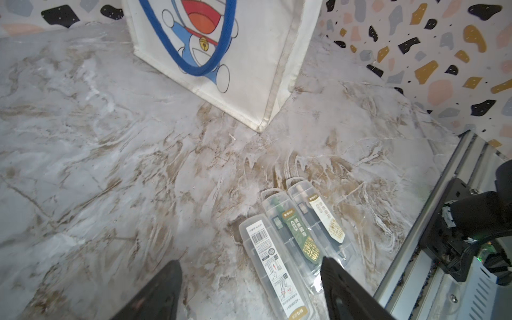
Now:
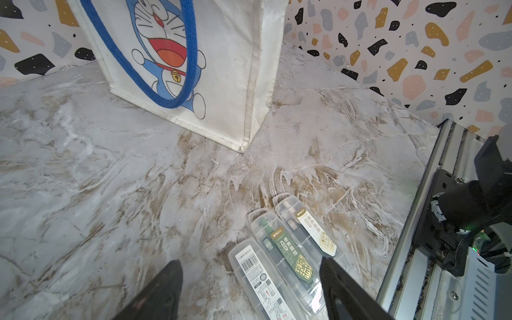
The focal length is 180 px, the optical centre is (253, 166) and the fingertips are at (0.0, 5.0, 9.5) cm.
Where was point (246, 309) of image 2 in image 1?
[251, 279]
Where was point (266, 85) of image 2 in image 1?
[292, 66]
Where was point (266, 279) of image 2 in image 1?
[274, 254]
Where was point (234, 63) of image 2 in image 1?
[268, 33]
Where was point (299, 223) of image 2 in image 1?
[310, 207]
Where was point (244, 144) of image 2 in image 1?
[263, 124]
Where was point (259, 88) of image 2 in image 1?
[288, 66]
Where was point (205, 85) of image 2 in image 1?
[233, 57]
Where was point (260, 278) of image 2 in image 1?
[268, 252]
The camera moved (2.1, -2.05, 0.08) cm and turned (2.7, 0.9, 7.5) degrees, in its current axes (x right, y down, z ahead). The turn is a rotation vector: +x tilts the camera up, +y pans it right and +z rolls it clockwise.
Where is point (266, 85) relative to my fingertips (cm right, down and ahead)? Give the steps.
In image 1: (292, 66)
Lens distortion: small
Corrected for the turn = (292, 66) rotated by (-2.7, -0.9, -7.5) degrees = (276, 73)
Disparity in y = 73 - 85 = -12 px
Pixels from centre = 73 - 166 = -93 px
Depth = (focal length * move down - pixels from centre * move ahead) / disparity = (180 * (-2.05) - (-93) * 0.08) / (-12) = (-369 - (-7.44)) / (-12) = -361.56 / (-12) = 30.1 cm
Right of the camera ≈ 2.2 cm
Down from the camera ≈ -12.8 cm
From the fingertips = (right, down, depth) - fingertips = (2.2, -12.8, 30.1) - (0.0, 5.0, 9.5) = (2.2, -17.8, 20.6) cm
Between the fingers? no
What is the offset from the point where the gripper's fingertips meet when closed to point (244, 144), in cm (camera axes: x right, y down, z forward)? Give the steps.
In image 1: (263, 124)
Lens distortion: small, but non-square pixels can throw off triangulation
Estimated depth ≈ 33.5 cm
Right of the camera ≈ -1.6 cm
Down from the camera ≈ -3.8 cm
From the fingertips = (right, down, depth) - fingertips = (-1.6, -3.8, 33.5) - (0.0, 5.0, 9.5) = (-1.6, -8.8, 24.0) cm
Between the fingers? no
